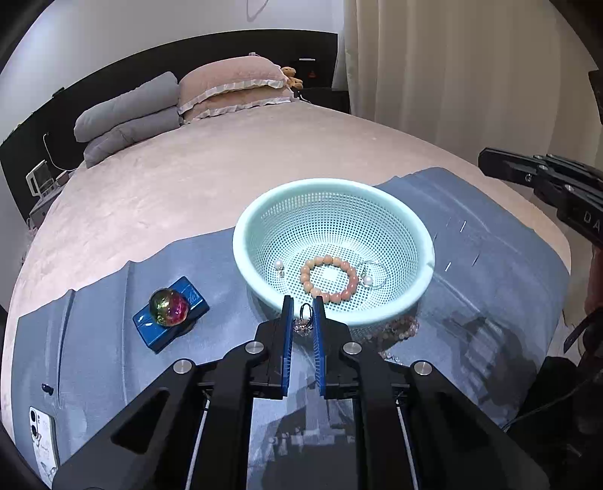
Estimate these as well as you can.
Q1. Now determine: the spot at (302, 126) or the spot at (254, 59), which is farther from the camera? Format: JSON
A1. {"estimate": "spot at (254, 59)"}

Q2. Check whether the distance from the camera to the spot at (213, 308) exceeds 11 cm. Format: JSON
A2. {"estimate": true}

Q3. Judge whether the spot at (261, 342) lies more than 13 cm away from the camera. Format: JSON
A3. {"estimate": false}

